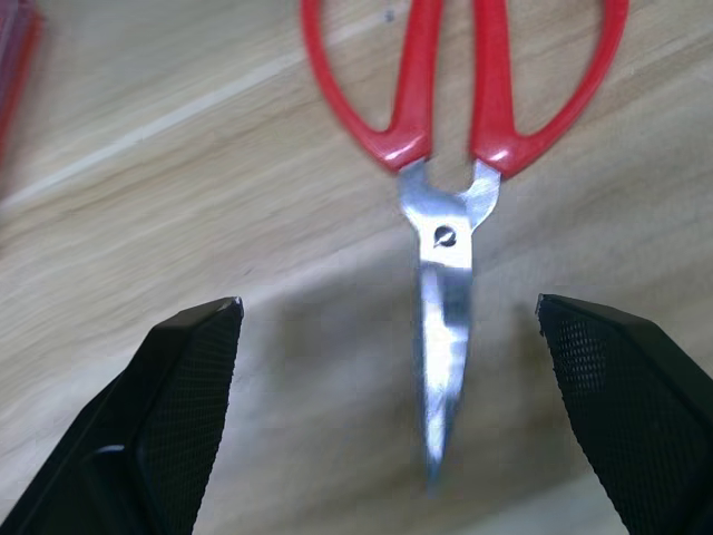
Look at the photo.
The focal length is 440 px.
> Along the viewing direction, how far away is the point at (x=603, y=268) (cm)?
about 11.5 cm
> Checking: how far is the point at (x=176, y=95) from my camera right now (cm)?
about 13.8 cm
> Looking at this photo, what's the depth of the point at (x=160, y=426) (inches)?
about 2.4 in
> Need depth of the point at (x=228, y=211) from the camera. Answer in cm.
about 13.1 cm
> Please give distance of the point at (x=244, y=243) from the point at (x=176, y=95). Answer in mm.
about 54 mm
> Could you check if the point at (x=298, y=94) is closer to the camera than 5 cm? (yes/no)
no
